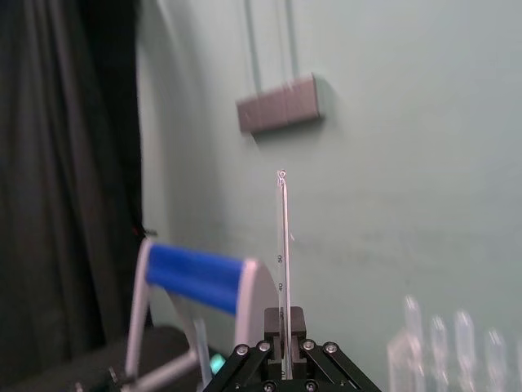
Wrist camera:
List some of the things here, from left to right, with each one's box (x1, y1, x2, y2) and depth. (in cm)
1. black curtain: [0, 0, 142, 387], 95.8 cm
2. brown wall socket box: [237, 75, 321, 133], 73.4 cm
3. clear plastic pipette: [405, 296, 426, 392], 32.3 cm
4. clear plastic pipette: [431, 316, 448, 392], 31.6 cm
5. clear plastic pipette: [455, 311, 476, 392], 29.8 cm
6. clear plastic pipette: [485, 330, 507, 392], 28.3 cm

